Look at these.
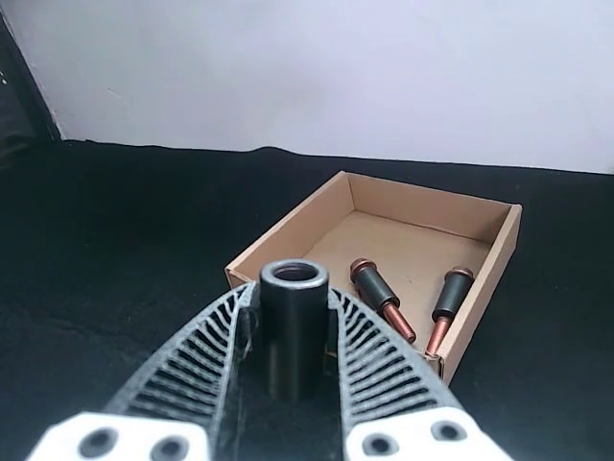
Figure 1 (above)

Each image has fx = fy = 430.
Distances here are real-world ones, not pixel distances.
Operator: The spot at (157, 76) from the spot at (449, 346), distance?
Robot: 49 centimetres
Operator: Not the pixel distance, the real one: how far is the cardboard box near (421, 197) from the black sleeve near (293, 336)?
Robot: 26 centimetres
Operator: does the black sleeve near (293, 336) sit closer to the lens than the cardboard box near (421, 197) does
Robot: Yes
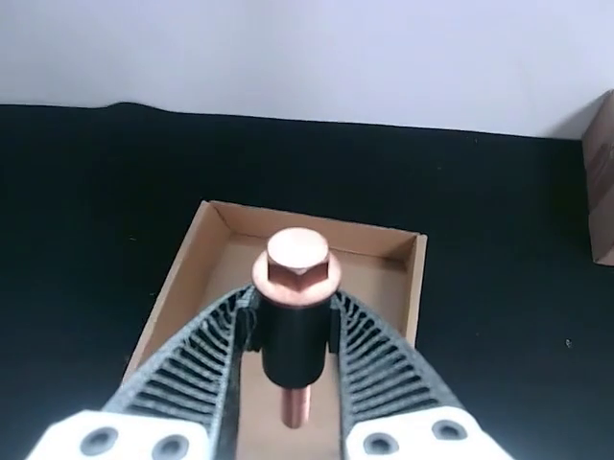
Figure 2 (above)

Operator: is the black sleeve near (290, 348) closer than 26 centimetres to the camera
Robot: Yes
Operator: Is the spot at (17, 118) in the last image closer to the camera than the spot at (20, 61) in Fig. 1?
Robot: Yes
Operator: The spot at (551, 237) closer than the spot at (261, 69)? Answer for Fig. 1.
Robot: Yes
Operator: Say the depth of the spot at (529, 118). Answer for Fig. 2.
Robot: 33 centimetres
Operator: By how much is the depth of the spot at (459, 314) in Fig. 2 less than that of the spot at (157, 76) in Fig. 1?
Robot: 27 centimetres
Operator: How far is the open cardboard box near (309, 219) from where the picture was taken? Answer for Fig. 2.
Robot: 29 centimetres
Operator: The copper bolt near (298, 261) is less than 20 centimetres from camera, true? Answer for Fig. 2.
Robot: Yes
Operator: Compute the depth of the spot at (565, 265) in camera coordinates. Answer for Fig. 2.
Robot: 29 centimetres
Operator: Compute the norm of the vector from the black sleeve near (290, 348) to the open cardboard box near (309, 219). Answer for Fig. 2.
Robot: 18 centimetres
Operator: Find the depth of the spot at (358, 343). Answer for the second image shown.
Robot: 10 centimetres
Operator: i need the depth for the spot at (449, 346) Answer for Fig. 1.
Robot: 23 centimetres
